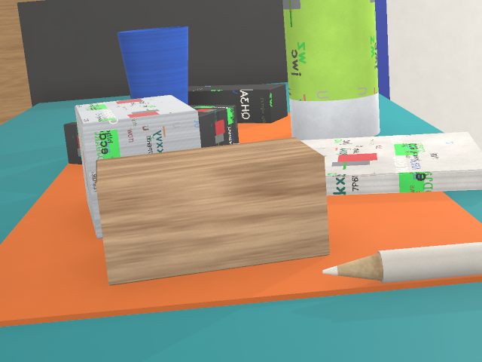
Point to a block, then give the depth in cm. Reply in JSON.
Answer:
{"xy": [212, 209], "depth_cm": 40.3}

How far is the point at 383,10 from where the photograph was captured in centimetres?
248.4

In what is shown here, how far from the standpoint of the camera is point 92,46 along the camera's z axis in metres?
1.26

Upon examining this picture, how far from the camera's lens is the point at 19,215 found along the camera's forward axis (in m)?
0.57

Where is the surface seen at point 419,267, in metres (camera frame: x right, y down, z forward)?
(0.085, 0.041, 0.368)

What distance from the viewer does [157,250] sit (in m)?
0.40

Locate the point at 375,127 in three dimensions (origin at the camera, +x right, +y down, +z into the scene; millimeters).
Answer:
(131, -52, 746)

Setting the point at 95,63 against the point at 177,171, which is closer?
the point at 177,171

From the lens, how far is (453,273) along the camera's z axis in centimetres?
37.0

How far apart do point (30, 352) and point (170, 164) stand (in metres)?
0.13

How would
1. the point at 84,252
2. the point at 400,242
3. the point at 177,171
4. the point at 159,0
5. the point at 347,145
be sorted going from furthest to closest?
the point at 159,0 → the point at 347,145 → the point at 84,252 → the point at 400,242 → the point at 177,171

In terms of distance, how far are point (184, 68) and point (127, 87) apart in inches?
17.40

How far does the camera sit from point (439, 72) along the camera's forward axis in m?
3.34

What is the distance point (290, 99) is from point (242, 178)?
0.37 m

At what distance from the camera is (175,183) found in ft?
1.30

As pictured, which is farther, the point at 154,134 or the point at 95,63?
the point at 95,63

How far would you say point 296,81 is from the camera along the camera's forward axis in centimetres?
73.7

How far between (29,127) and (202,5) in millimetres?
387
